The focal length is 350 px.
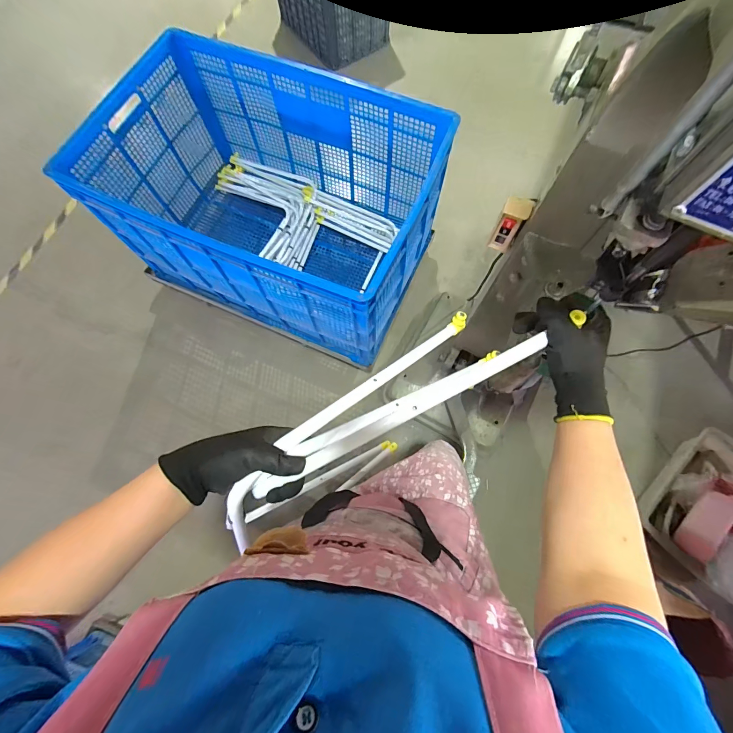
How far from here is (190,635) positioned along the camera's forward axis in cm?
18.9

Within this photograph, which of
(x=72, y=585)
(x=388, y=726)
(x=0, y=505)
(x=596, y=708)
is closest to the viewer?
(x=388, y=726)

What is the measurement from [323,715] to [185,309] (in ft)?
5.27

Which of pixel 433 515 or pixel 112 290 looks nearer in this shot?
pixel 433 515

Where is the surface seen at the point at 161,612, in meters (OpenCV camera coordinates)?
(-0.122, 0.146, 0.209)

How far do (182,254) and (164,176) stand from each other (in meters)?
0.48

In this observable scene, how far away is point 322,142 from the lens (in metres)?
1.34

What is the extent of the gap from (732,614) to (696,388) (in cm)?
89.7

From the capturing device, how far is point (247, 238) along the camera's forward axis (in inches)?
63.27

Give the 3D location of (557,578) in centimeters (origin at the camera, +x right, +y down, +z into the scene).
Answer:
(16.1, 17.9, 29.6)

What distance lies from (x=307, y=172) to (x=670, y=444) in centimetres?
187.1

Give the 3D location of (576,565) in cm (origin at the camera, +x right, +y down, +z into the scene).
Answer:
(17.2, 16.2, 28.8)

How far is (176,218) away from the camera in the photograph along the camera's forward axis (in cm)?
151.0

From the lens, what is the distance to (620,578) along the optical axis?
0.28 metres

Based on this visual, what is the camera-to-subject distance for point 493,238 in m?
0.73

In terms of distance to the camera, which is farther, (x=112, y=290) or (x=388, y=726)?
(x=112, y=290)

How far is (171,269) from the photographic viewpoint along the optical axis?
4.494ft

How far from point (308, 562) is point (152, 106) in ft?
5.01

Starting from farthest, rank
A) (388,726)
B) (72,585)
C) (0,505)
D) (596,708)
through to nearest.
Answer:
(0,505), (72,585), (596,708), (388,726)

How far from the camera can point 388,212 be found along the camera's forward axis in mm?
1496

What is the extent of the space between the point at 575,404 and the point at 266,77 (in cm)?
140.1

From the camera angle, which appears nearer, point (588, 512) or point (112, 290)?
point (588, 512)

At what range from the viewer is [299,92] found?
1179mm
